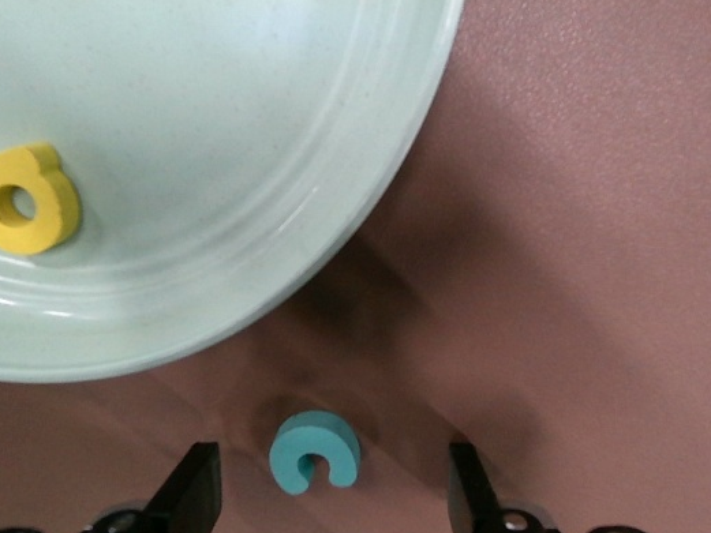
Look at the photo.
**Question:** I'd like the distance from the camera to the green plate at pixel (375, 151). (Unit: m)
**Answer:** Depth: 0.102 metres.

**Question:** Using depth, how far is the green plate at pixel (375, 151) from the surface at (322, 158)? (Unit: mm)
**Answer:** Somewhere around 18 millimetres.

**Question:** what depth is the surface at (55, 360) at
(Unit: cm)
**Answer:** Estimated at 12.3 centimetres.

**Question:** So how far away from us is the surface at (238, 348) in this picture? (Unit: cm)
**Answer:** It's 14.7 centimetres away.

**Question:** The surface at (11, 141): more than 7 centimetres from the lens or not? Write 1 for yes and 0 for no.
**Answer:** 1

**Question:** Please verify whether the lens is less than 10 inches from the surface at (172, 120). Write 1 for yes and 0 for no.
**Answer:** 1

